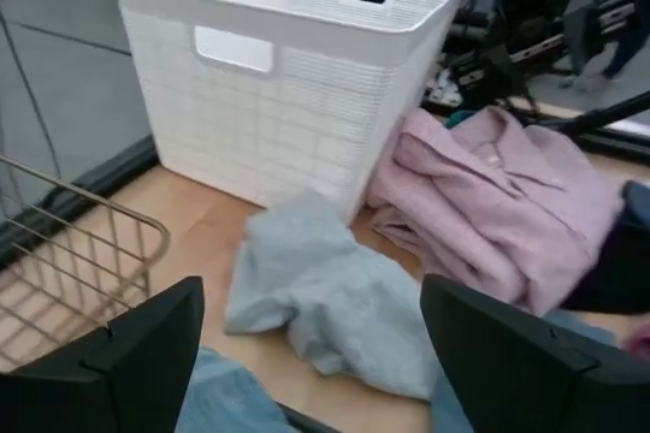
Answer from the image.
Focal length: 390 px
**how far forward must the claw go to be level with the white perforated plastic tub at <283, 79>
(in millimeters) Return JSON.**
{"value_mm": 260}

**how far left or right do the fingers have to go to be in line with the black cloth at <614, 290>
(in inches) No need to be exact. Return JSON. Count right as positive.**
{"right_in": 12}

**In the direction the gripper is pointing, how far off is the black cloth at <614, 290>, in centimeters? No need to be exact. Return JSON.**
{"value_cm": 23}

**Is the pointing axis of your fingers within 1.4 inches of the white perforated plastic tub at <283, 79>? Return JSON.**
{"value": false}

